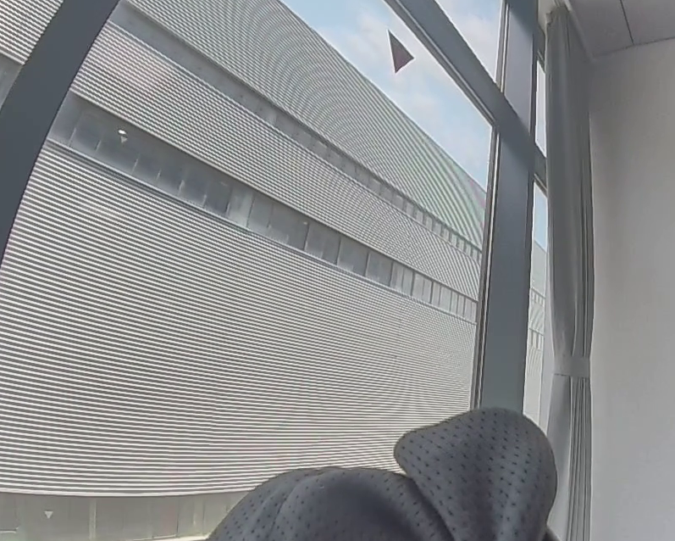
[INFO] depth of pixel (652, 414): 145 centimeters
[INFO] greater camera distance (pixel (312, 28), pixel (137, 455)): pixel (312, 28)
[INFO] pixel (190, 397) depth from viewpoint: 78 centimeters
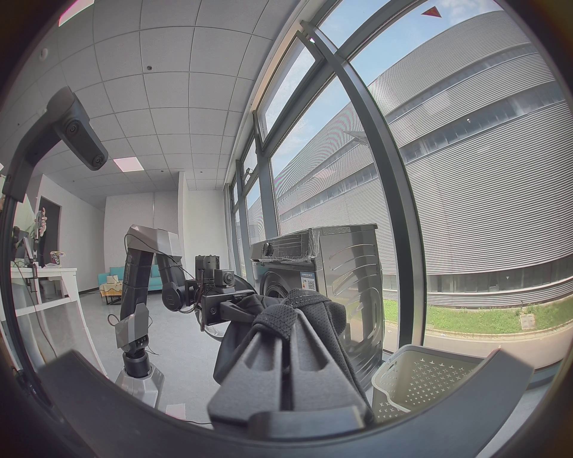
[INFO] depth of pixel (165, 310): 202 centimeters
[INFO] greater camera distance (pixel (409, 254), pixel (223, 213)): pixel (223, 213)
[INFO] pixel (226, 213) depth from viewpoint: 458 centimeters
